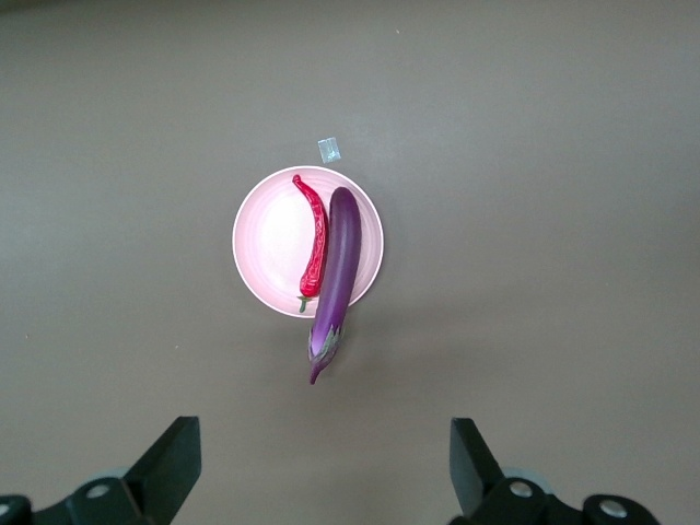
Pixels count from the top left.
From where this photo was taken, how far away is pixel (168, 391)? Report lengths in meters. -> The depth is 0.612 meters.
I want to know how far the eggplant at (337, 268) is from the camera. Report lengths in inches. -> It's 20.2 inches away.
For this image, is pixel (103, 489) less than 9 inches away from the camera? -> yes
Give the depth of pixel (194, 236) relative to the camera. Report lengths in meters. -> That's 0.586 meters.
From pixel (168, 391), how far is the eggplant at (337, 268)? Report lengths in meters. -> ~0.321 meters
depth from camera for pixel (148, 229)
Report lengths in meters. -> Depth: 0.589 meters.
